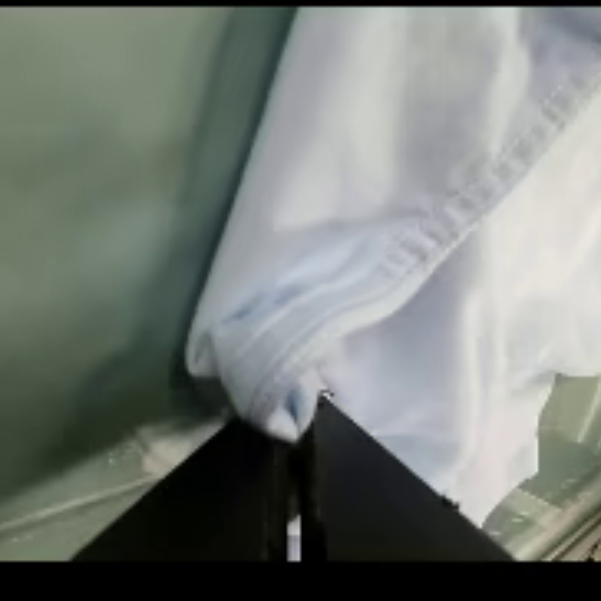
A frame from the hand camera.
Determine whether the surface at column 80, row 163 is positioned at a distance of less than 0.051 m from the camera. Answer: no
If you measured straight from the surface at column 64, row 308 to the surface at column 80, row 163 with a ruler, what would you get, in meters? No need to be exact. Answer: about 0.02 m
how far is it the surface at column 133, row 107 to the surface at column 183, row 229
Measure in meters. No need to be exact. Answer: about 0.02 m
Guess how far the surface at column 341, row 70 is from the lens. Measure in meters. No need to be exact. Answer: about 0.12 m
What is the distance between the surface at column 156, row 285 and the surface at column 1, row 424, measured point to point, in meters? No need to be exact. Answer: about 0.03 m
